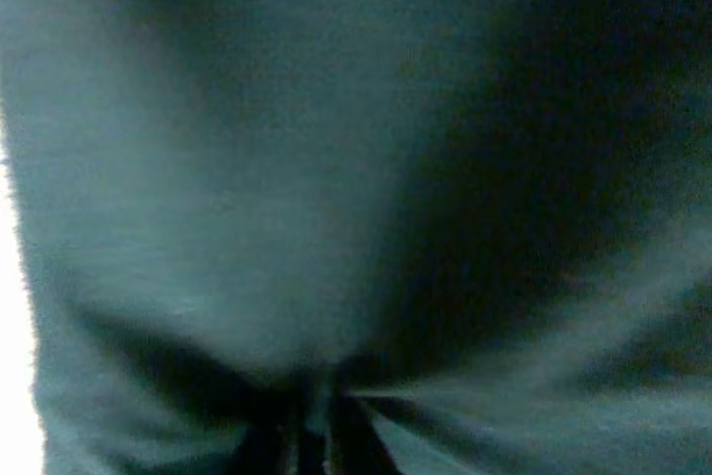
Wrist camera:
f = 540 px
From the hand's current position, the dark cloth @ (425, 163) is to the right.
